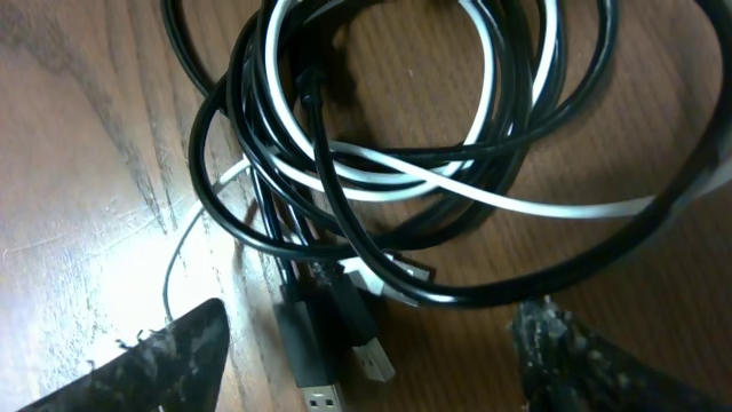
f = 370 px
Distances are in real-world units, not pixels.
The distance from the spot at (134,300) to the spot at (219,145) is 0.062 meters.
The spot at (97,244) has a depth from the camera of 0.132 meters.
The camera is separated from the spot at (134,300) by 0.130 meters.
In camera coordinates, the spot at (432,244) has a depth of 0.120 meters.
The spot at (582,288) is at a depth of 0.119 meters.
